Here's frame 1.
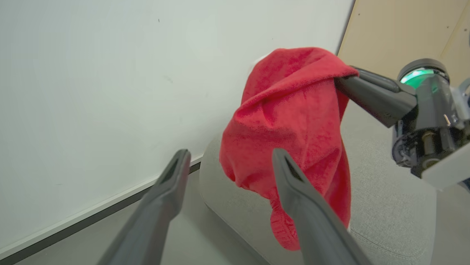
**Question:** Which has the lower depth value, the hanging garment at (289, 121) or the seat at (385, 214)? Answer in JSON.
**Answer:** {"result": "hanging garment"}

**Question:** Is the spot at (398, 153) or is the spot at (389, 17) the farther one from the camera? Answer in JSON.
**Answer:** {"result": "spot at (389, 17)"}

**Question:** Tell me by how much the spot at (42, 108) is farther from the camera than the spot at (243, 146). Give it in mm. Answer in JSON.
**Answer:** {"result_mm": 268}

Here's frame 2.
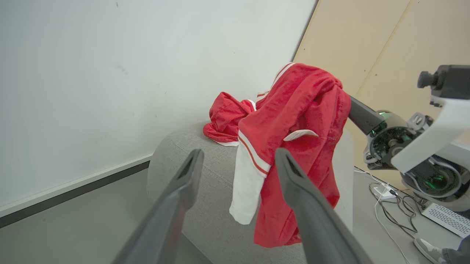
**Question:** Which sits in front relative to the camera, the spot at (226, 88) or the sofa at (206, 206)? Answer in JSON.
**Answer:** {"result": "sofa at (206, 206)"}

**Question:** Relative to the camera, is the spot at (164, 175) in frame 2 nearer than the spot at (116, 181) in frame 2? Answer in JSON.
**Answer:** {"result": true}

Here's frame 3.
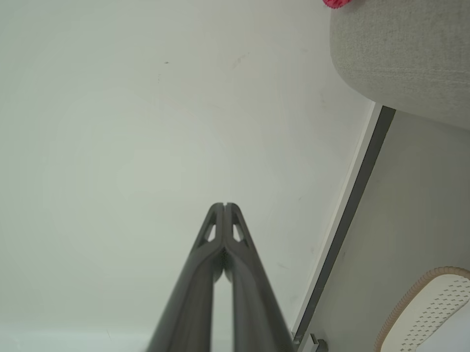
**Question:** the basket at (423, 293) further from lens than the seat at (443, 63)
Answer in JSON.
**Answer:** {"result": true}

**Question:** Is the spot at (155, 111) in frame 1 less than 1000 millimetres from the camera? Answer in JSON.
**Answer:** {"result": true}

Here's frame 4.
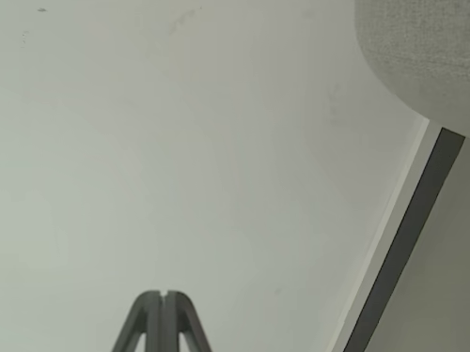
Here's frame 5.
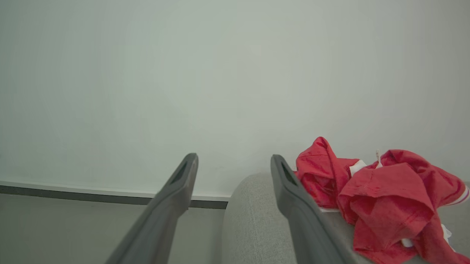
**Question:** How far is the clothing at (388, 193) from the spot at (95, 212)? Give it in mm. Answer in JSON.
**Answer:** {"result_mm": 911}

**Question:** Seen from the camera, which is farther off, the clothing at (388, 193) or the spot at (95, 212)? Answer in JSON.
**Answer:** {"result": "spot at (95, 212)"}

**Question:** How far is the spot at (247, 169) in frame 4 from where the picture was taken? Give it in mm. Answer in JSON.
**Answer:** {"result_mm": 673}

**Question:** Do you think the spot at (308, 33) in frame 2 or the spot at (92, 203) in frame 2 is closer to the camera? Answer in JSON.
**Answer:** {"result": "spot at (92, 203) in frame 2"}

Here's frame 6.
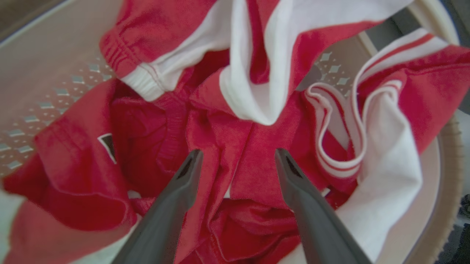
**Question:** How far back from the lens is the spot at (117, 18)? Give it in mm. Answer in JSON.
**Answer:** {"result_mm": 119}

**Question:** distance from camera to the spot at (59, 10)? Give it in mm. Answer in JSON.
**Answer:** {"result_mm": 92}

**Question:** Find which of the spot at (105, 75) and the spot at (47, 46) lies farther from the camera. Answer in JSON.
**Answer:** {"result": "spot at (105, 75)"}

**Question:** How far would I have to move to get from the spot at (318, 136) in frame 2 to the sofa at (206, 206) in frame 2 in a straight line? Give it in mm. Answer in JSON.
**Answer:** {"result_mm": 320}

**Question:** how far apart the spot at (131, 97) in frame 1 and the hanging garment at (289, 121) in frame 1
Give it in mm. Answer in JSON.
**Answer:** {"result_mm": 561}

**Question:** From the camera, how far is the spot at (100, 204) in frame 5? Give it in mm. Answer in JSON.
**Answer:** {"result_mm": 718}

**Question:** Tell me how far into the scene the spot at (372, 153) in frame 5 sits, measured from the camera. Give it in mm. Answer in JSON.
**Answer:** {"result_mm": 734}

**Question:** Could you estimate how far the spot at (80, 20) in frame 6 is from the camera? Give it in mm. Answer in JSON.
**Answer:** {"result_mm": 104}

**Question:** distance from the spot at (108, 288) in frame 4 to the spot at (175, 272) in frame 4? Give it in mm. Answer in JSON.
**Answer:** {"result_mm": 108}

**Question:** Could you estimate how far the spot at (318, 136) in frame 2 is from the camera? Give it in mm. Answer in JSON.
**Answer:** {"result_mm": 203}

